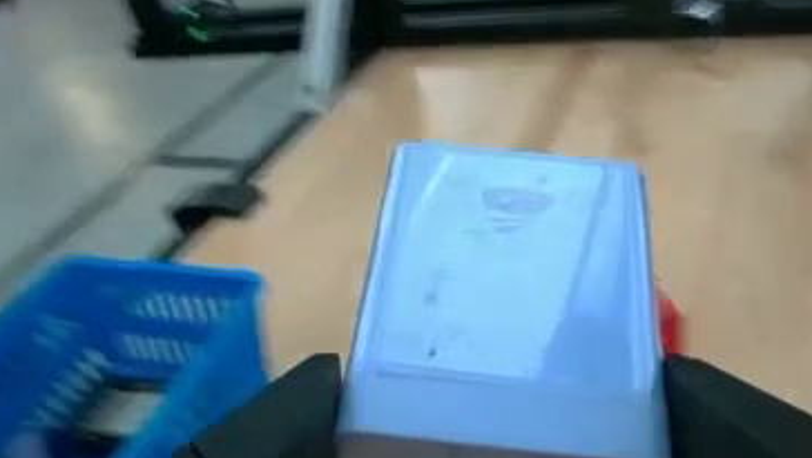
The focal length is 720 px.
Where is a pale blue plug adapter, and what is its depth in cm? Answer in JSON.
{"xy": [509, 331], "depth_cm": 10.1}
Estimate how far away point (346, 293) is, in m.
0.353
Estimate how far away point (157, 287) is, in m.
0.302
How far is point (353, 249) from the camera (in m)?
0.382
